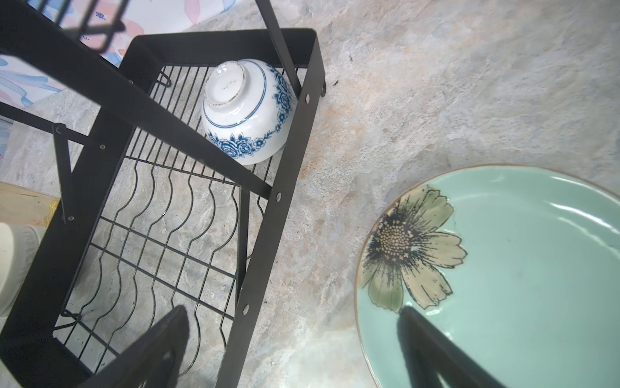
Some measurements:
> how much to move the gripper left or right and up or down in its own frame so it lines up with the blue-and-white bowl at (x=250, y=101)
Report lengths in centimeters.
left by 3.8 cm, up by 6.8 cm
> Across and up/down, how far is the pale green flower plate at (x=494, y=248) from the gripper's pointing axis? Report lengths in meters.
right by 0.153 m, down by 0.020 m
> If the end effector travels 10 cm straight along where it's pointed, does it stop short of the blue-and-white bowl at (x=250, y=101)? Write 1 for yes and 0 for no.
1
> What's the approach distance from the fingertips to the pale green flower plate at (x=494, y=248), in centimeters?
6.6 cm
